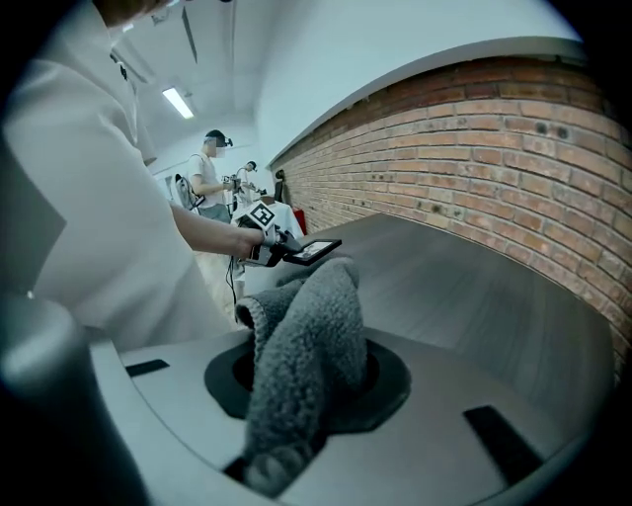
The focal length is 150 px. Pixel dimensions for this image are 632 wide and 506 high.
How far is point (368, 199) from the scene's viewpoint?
0.951 metres

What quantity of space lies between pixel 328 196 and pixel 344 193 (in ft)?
0.946

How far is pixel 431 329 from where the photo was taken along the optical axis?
0.229m

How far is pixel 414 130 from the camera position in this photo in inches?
19.69

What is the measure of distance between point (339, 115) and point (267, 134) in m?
2.138

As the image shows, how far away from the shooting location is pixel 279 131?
1.715 metres

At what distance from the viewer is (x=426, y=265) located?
1.282 ft

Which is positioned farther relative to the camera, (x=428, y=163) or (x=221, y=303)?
(x=221, y=303)

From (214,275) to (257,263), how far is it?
2.164m

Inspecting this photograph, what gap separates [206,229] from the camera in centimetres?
28.6

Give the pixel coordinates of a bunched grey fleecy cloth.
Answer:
[305,337]

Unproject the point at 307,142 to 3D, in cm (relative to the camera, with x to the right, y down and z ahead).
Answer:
(-8.0, -116.7, 143.9)

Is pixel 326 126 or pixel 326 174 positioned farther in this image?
pixel 326 174

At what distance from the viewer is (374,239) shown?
0.583 m

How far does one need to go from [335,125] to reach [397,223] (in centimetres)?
90.7

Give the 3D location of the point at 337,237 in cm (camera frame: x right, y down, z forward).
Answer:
(9.8, -5.2, 65.5)

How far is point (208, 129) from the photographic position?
259.6 centimetres

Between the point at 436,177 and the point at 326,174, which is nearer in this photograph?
the point at 436,177
